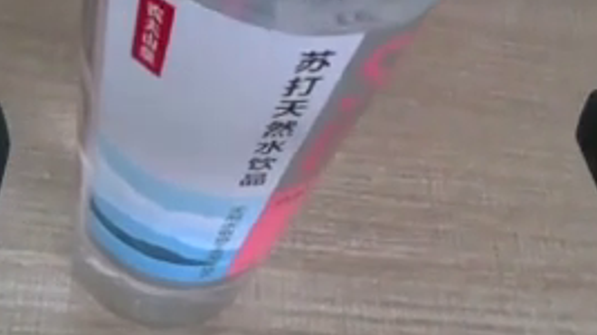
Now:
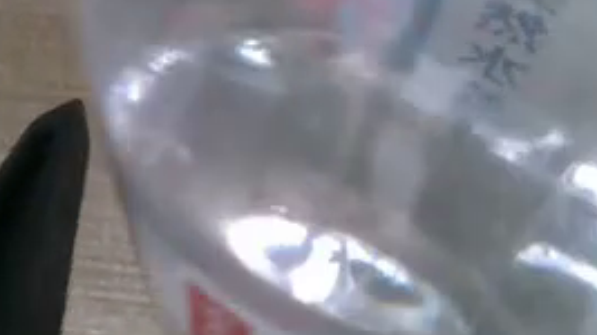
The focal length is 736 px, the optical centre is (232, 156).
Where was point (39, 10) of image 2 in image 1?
out of view
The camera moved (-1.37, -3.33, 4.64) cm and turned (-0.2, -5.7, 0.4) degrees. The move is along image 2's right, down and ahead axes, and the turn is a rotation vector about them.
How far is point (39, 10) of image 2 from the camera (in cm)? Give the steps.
In image 1: out of view, so can't triangulate
Depth by eye ≈ 24.0 cm
